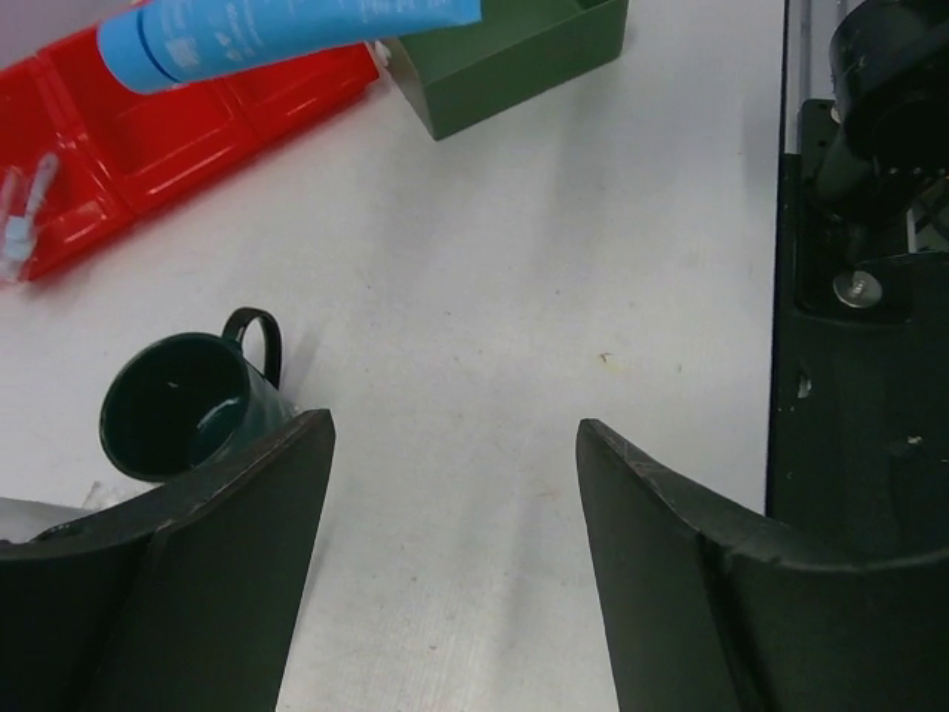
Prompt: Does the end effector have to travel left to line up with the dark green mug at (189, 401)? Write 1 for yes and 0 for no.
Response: 1

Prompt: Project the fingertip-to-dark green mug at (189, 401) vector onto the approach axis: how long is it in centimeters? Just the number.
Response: 13.4

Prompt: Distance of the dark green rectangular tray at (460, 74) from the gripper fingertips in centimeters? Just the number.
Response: 39.3

